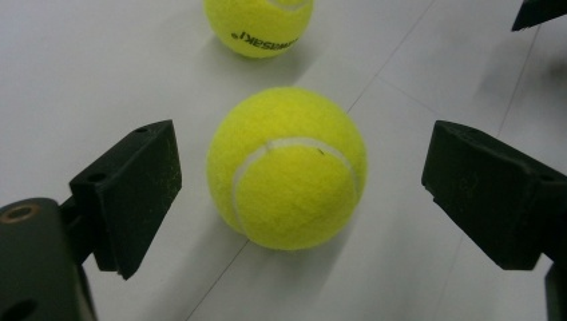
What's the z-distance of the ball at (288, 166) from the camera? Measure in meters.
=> approximately 0.093m
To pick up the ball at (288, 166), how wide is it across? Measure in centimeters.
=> approximately 5.8cm
